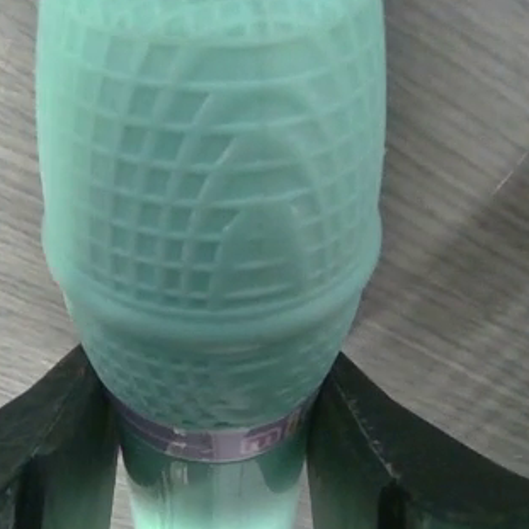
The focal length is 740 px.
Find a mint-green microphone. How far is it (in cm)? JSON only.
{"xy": [213, 48], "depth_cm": 7.5}
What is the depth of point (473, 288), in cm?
14.0
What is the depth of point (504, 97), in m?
0.115
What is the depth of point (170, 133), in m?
0.080
